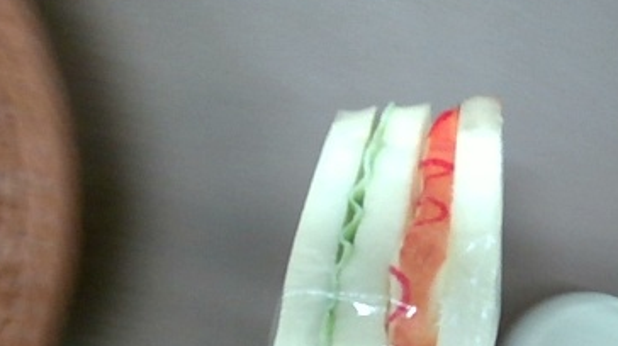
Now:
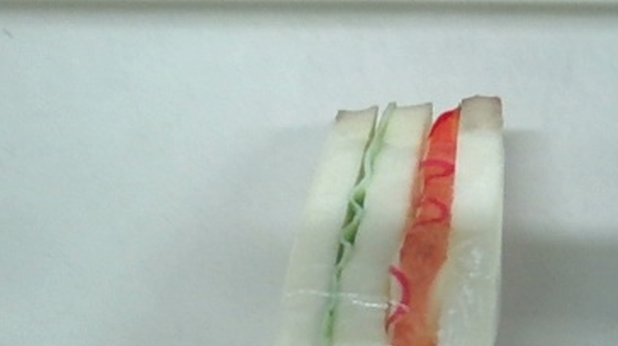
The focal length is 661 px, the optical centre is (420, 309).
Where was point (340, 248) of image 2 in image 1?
moved
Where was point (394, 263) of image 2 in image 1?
moved
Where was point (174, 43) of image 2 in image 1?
out of view
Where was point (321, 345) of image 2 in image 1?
moved
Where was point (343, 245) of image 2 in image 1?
moved
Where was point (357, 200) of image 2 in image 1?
moved
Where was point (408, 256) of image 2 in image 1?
moved
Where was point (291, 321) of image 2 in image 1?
moved
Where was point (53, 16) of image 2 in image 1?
out of view
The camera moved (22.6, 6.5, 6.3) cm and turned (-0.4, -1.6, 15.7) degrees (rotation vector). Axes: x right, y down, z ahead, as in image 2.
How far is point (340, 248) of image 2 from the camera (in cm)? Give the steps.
Match in image 1: it moved, so can't triangulate
Estimated depth: about 14.1 cm
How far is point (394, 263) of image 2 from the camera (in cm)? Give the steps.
Match in image 1: it moved, so can't triangulate
Estimated depth: about 13.7 cm
